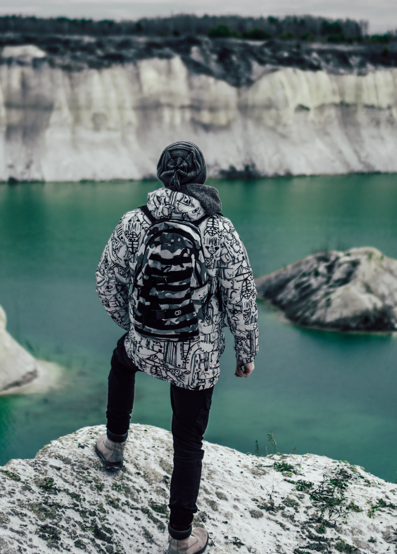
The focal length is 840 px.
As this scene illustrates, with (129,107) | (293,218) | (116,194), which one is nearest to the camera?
(293,218)

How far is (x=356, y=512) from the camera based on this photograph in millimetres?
5867

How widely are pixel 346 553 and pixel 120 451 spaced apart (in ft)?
5.40

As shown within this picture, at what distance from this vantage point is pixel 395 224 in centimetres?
3462

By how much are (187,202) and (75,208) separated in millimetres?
32756

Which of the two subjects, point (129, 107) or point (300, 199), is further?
point (129, 107)

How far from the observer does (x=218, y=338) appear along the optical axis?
494 centimetres

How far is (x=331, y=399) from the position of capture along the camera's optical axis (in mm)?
15665

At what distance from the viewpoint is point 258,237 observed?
101 feet

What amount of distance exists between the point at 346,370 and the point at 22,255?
13840 millimetres

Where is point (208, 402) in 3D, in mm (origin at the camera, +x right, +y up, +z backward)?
(61, -760, -5089)

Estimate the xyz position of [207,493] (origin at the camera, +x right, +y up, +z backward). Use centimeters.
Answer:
(6, -151, -586)

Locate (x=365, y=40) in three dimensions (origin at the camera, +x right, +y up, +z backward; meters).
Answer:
(12.76, 18.04, -65.85)

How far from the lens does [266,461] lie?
662cm

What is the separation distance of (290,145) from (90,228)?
73.4ft

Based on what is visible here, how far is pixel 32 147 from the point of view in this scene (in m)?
47.0

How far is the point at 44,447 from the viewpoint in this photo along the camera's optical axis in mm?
5955

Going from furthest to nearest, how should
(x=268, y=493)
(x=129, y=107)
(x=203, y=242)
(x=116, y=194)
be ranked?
(x=129, y=107) → (x=116, y=194) → (x=268, y=493) → (x=203, y=242)

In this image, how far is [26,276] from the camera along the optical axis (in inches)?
981

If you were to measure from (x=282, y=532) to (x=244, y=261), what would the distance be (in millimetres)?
1993

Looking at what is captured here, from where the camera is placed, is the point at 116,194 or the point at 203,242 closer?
the point at 203,242

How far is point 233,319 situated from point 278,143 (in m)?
47.2

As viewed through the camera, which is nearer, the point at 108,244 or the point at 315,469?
the point at 108,244
